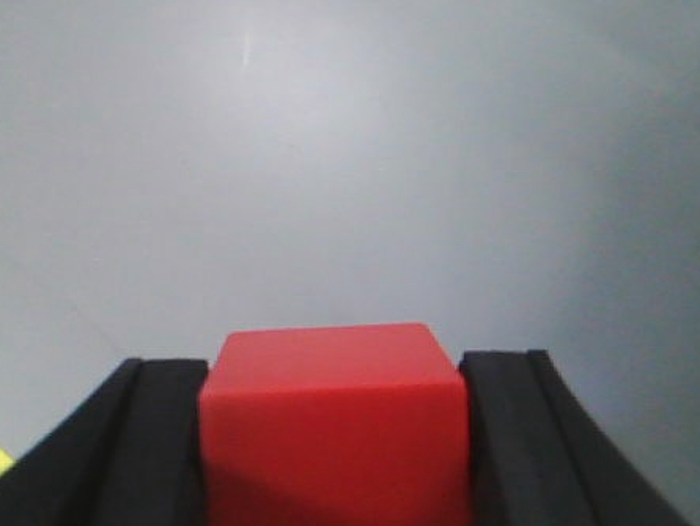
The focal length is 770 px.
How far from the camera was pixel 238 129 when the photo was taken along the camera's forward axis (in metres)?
1.283

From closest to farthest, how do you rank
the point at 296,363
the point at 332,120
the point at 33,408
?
the point at 296,363
the point at 33,408
the point at 332,120

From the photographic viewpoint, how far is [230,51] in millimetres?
1341

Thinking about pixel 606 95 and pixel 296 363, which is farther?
pixel 606 95

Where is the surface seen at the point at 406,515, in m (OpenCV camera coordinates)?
(0.008, 0.036, 0.114)

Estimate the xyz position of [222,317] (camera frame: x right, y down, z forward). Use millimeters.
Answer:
(-189, 80, 1162)

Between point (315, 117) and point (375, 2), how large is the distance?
266 millimetres

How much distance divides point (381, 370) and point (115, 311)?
110.8 cm

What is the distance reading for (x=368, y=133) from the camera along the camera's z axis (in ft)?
4.208

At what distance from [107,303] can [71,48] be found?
19.12 inches

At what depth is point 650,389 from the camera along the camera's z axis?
1.142 metres

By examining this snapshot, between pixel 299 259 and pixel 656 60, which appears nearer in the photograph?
pixel 299 259

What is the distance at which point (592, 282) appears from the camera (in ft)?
3.929

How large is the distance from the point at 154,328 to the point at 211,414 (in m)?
1.079

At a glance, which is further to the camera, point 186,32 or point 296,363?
point 186,32

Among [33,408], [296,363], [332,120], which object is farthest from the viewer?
[332,120]

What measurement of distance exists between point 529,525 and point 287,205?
45.27 inches

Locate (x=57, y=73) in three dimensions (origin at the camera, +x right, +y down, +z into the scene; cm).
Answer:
(-50.4, -32.7, 132.3)

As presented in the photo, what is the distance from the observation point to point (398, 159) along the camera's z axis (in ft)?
4.152

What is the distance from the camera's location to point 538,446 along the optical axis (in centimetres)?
10.7

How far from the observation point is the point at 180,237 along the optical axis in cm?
121.0

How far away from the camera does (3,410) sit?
1.111 meters
